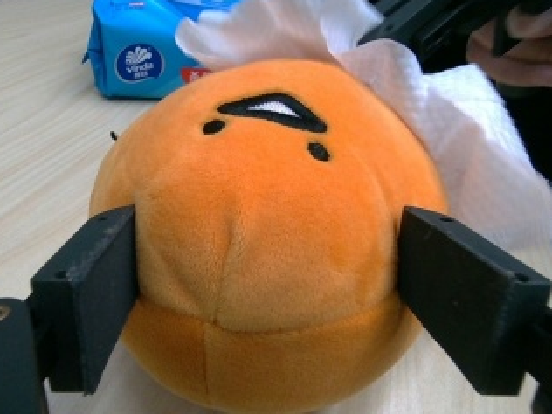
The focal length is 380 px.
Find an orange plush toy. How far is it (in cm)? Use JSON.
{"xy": [271, 168], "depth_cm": 8.5}
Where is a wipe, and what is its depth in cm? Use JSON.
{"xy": [446, 103], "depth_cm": 12.9}
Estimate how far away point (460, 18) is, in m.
0.143
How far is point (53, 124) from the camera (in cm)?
26.6
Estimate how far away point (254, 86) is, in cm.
10.2
